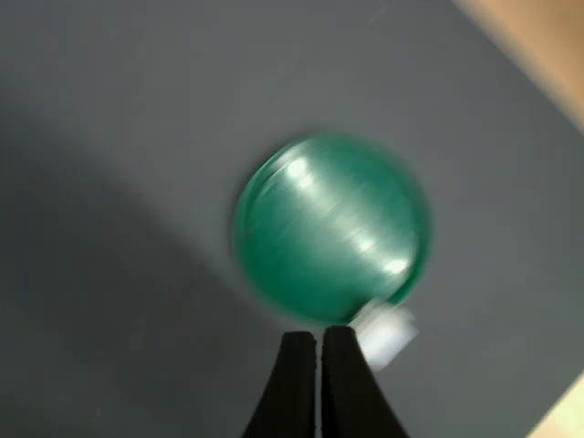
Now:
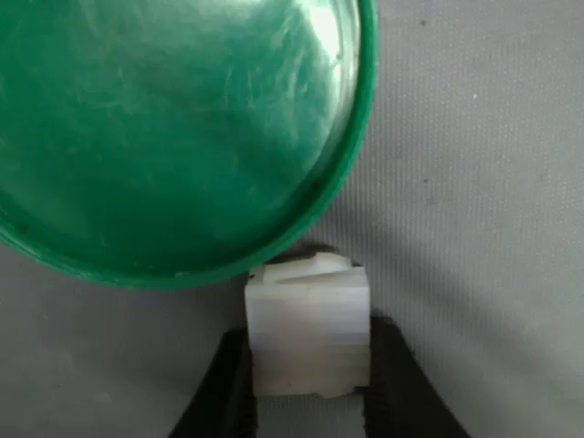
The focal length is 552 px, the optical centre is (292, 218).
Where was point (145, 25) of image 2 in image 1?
[329, 178]
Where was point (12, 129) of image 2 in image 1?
[262, 216]
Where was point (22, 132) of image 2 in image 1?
[266, 218]
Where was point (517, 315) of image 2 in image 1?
[468, 318]
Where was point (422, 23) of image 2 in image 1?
[436, 188]
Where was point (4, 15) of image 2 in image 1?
[271, 168]
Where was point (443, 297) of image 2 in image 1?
[437, 307]
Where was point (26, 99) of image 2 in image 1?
[272, 203]
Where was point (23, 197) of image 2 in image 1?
[260, 247]
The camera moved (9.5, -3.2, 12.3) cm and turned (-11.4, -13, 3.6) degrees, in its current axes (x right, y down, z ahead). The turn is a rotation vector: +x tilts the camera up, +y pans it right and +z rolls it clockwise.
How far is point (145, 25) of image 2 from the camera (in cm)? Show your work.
Match in image 1: (329, 178)
Lens distortion: small
With the camera's turn undone = (329, 178) rotated by (11.4, 13, -3.6) degrees = (457, 53)
Parallax in x = 457 - 145 = 312 px
Pixels from centre = 457 - 292 = 165 px
Depth = (focal length · move right - pixels from centre · move ahead) / parallax = (552 · 9.5 - 165 · 12.3) / 312 = (5244 - 2029.5) / 312 = 3214.5 / 312 = 10.3 cm
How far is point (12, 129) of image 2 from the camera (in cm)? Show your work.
Match in image 1: (262, 216)
Lens distortion: small
With the camera's turn undone = (262, 216) rotated by (11.4, 13, -3.6) degrees = (386, 101)
Parallax in x = 386 - 12 = 374 px
Pixels from centre = 386 - 292 = 94 px
Depth = (focal length · move right - pixels from centre · move ahead) / parallax = (552 · 9.5 - 94 · 12.3) / 374 = (5244 - 1156.2) / 374 = 4087.8 / 374 = 10.9 cm
